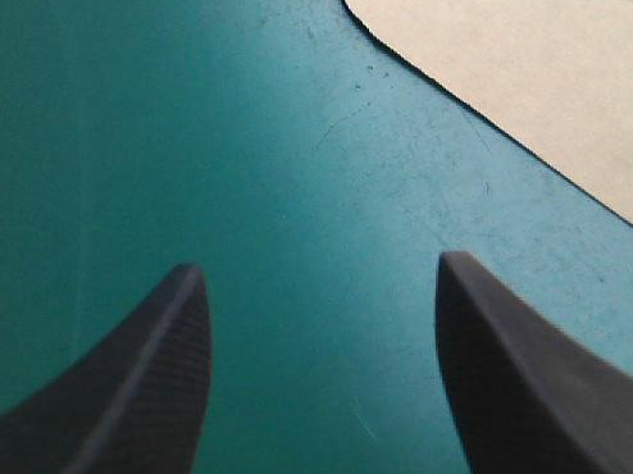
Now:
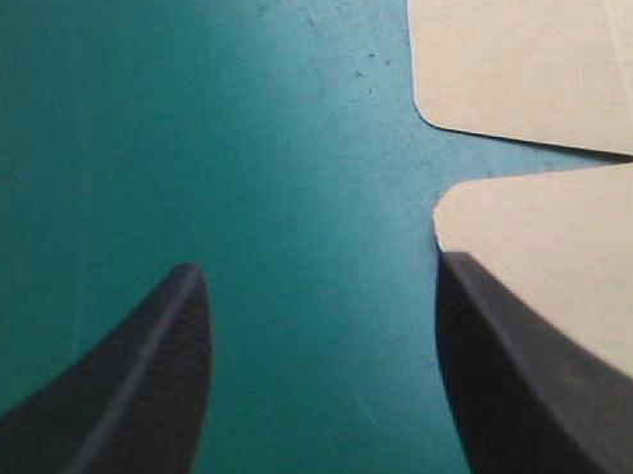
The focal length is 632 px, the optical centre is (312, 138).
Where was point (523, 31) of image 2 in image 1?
[520, 45]
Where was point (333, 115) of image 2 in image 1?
[333, 127]
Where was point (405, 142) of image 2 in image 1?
[404, 154]
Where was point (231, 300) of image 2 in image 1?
[230, 311]
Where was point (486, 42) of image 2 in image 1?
[484, 56]
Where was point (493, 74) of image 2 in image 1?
[491, 88]
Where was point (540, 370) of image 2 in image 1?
on the gripper
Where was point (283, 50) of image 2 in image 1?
[283, 62]
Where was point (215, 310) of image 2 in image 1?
[215, 321]
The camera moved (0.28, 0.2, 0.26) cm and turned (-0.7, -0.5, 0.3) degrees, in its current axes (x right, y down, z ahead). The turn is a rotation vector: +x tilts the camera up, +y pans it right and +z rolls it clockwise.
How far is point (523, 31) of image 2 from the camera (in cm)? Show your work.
Match in image 1: (520, 45)
Lens distortion: small
Without the rotation = (520, 45) rotated by (0.7, 0.5, -0.3) degrees = (526, 36)
Disparity in y = 36 − 31 = 5 px, too small to triangulate
Estimated depth ≈ 33.4 cm
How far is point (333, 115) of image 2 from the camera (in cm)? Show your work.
Match in image 1: (333, 127)
Lens distortion: small
Without the rotation = (333, 127) rotated by (0.7, 0.5, -0.3) degrees = (338, 119)
Disparity in x = 338 − 333 = 5 px, too small to triangulate
Estimated depth ≈ 33.8 cm
